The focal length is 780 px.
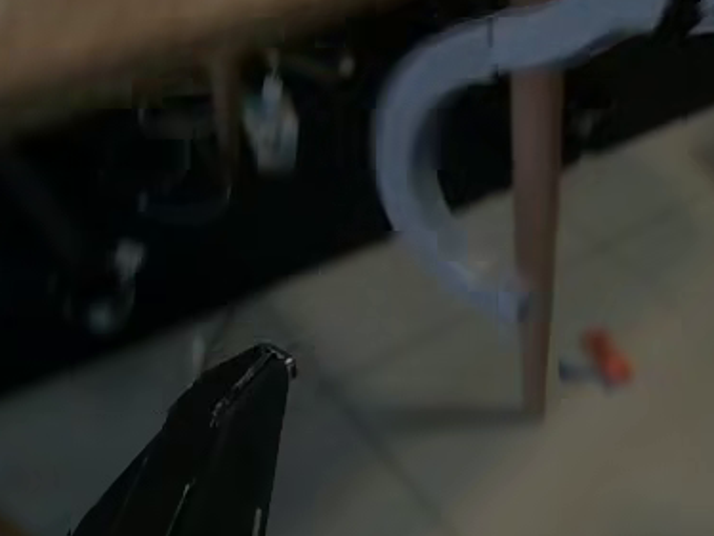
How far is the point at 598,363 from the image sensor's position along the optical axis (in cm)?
113.1

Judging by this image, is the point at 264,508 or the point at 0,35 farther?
the point at 0,35

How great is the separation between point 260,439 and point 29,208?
89.2cm

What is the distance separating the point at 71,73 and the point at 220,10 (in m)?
0.056

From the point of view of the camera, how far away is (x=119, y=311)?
41.45 inches

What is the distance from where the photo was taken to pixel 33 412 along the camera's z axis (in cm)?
97.1

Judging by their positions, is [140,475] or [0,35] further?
[0,35]

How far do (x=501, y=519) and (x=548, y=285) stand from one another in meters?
0.310

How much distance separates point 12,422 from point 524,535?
62.0cm

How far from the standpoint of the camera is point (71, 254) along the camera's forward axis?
3.169 feet

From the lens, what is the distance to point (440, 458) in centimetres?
98.6

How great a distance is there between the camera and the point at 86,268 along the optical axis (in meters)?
0.991

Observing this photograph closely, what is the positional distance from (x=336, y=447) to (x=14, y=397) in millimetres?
392

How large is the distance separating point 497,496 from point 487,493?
13 mm

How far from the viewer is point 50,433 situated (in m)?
0.952

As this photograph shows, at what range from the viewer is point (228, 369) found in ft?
0.327

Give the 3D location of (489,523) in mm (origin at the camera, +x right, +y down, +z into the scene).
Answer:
(162, 308, 925)

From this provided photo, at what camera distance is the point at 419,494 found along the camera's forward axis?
94.5cm

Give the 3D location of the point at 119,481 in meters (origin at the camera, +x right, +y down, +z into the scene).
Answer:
(-0.024, 0.022, 0.082)

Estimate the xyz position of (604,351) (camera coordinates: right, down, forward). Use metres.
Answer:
(0.379, 0.127, 1.148)
